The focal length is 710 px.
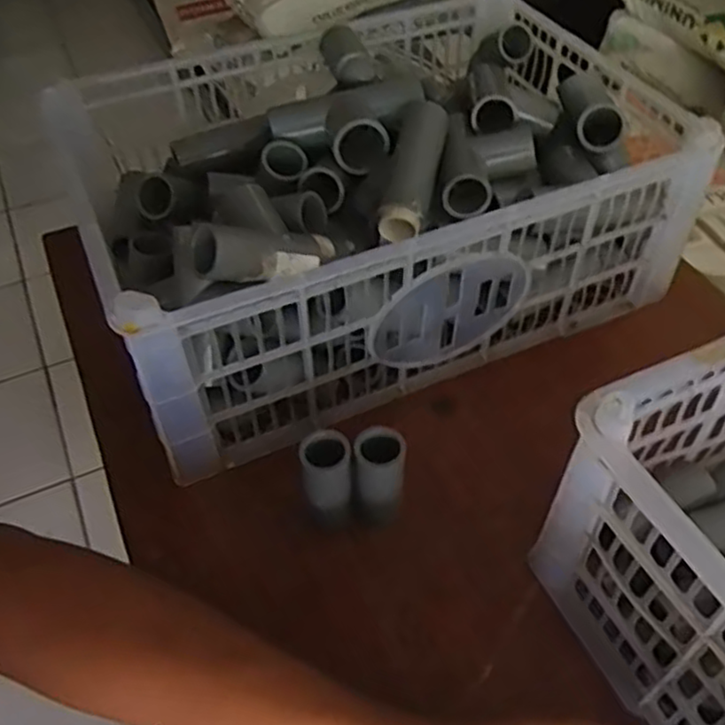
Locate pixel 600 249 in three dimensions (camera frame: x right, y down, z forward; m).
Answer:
(0.168, -0.080, 0.496)

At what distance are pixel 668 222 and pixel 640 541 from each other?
280mm

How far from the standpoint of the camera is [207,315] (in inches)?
14.37

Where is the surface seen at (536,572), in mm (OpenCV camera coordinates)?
(102, 123, 414)

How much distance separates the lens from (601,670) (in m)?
0.381

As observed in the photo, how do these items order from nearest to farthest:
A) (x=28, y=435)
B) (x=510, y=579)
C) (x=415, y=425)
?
(x=510, y=579) → (x=415, y=425) → (x=28, y=435)

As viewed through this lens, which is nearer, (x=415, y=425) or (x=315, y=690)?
(x=315, y=690)

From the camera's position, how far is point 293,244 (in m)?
0.434

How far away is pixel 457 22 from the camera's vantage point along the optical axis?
623mm

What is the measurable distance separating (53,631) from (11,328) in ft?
4.252

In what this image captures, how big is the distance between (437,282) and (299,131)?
6.69 inches

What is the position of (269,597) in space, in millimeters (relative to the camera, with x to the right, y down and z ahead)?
(-53, 135, 410)

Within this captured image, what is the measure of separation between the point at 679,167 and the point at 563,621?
0.299 metres

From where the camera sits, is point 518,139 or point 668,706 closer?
point 668,706

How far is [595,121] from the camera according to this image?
1.659 ft

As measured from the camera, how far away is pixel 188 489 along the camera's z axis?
1.480 ft

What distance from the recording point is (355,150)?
1.633 ft

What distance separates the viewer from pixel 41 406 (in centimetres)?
142.0

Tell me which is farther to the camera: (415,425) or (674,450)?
(415,425)

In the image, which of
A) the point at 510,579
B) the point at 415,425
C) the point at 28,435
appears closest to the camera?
the point at 510,579

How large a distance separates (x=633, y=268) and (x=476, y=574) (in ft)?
0.869

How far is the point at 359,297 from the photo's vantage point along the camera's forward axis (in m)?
0.423

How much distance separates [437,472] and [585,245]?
185mm
